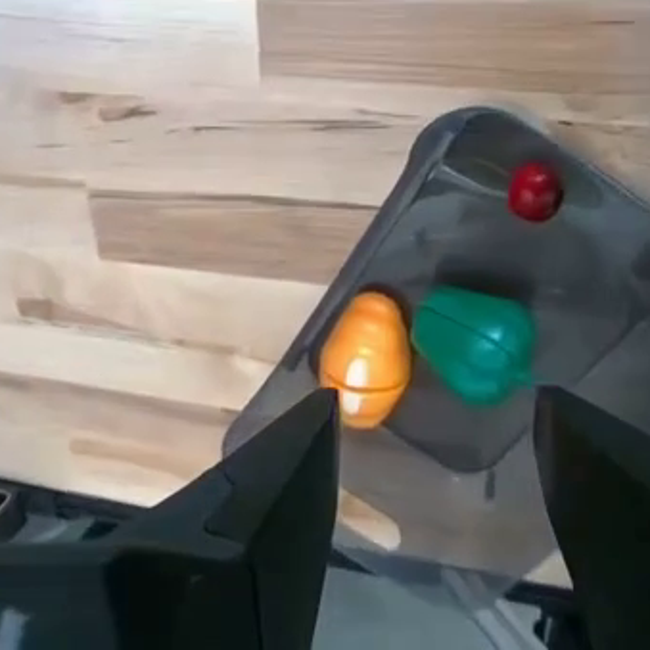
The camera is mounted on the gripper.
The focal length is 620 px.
- Viewing this photo the right way up, on which side of the red berry does the orange fruit @ <365, 361> appear: right or left?
- left
- Tap the red berry on its left side, camera view. Does the red berry end up closer or farther, relative to the tupperware?
- closer
- Pushing the orange fruit @ <365, 361> over toward the tupperware: left or right, camera view?
- right
- Which one would be too big for the other's tight-fitting case, the orange fruit @ <365, 361> or the red berry?
- the orange fruit
- Would a sleeve tailored to the orange fruit @ <365, 361> be too loose on the red berry?
- yes
